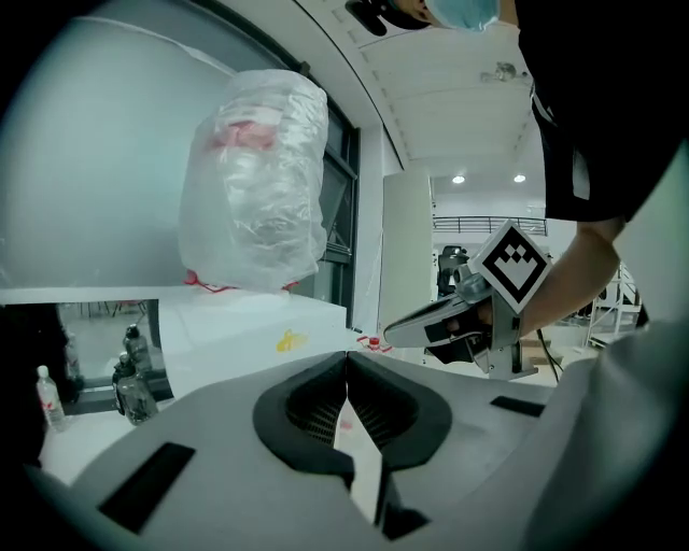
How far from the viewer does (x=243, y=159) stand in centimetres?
17.0

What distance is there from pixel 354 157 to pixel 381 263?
1301 millimetres

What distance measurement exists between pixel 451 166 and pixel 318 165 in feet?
11.263

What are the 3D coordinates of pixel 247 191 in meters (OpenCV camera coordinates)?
(-0.124, -0.107, 0.174)

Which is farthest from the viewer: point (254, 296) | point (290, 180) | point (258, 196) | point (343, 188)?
point (343, 188)

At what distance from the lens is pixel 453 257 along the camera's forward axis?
260.4 centimetres

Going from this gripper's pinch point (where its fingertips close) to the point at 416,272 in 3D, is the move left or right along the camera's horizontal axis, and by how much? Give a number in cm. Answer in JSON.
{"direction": "right", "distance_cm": 60.9}

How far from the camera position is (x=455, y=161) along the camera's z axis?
231.1 centimetres

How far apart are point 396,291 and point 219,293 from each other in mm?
1372

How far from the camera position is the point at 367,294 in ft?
5.025

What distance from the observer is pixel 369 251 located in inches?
60.98

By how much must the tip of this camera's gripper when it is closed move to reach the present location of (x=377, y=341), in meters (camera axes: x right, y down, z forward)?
(0.206, 0.388, 0.908)

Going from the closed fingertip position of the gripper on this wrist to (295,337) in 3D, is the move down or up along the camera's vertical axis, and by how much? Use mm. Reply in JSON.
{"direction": "down", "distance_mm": 41}

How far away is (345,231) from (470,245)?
508.1 centimetres

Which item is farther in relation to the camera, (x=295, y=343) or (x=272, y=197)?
(x=295, y=343)

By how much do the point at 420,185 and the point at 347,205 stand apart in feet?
2.448

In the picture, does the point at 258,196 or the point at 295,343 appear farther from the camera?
the point at 295,343

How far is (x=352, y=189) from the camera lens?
1603mm

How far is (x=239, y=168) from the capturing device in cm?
16.7

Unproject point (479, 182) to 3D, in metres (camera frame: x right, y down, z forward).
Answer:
(4.133, -2.858, 3.727)

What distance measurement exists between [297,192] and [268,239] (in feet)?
0.297

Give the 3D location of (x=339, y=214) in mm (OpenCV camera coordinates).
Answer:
(-55, -638, 1643)

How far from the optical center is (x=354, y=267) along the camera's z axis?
1.605 metres

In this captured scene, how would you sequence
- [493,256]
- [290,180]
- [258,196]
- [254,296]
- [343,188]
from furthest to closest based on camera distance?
1. [343,188]
2. [254,296]
3. [290,180]
4. [258,196]
5. [493,256]

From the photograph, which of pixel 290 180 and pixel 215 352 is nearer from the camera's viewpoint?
pixel 215 352

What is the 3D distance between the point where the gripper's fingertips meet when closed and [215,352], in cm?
14.7

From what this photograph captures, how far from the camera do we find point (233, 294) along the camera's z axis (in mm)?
241
